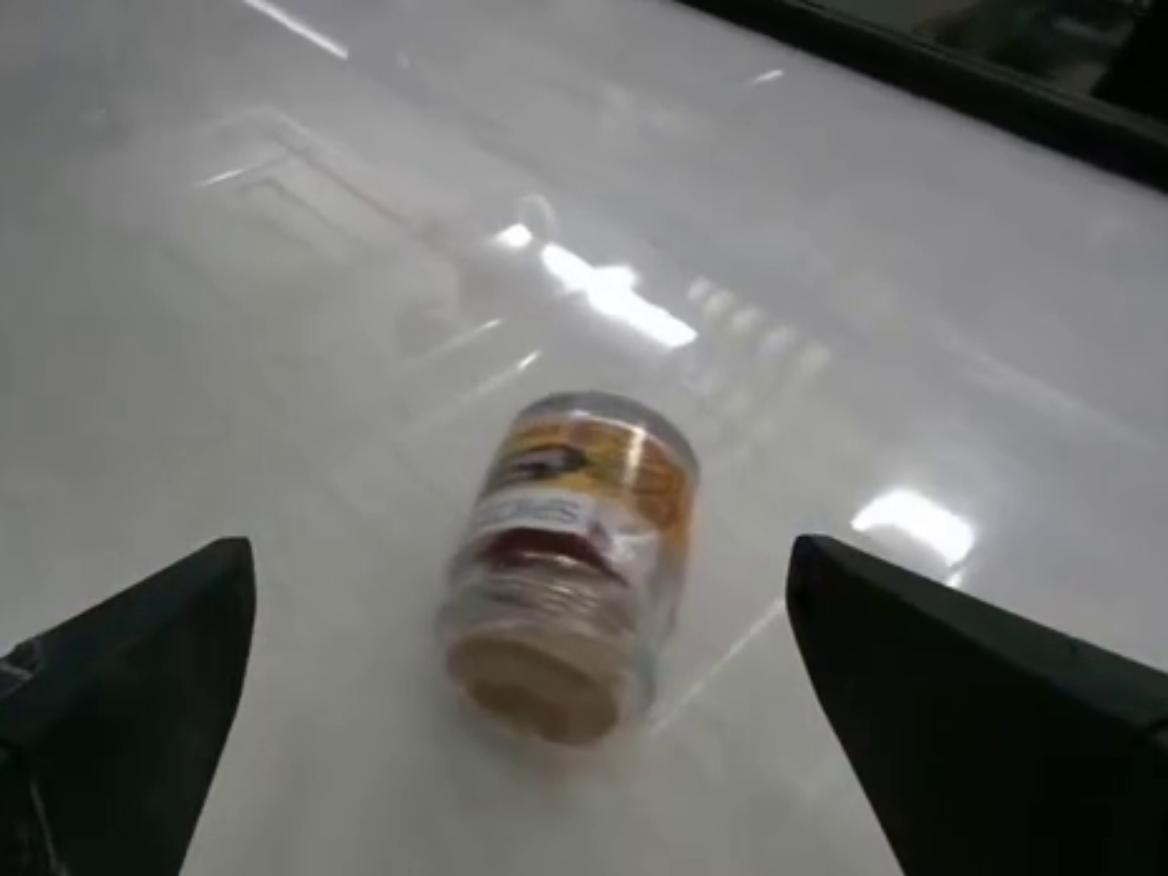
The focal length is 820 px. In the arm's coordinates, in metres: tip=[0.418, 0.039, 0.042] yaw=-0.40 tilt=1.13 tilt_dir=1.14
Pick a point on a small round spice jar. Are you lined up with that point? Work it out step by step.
Small round spice jar: at (572, 560)
Going straight down, the gripper lands at: (522, 670)
Gap right in the image ≈ 0.008 m
Gap up in the image ≈ 0.013 m
Image right, in the arm's axes = (cos(yaw), sin(yaw)) = (cos(-0.40), sin(-0.40)) = (0.921, -0.389)
Image up, in the arm's axes = (-sin(yaw), cos(yaw)) = (0.389, 0.921)
Move = gap right * image right + gap up * image up = 0.008 * (0.921, -0.389) + 0.013 * (0.389, 0.921) = (0.012, 0.009) m
Goal = tip + move = (0.418, 0.039) + (0.012, 0.009) = (0.430, 0.048) m
Distance to move = sqrt(0.012^2 + 0.009^2) = 0.015 m
Lined up (within 0.02 m)? 0.015 < 0.02, so yes
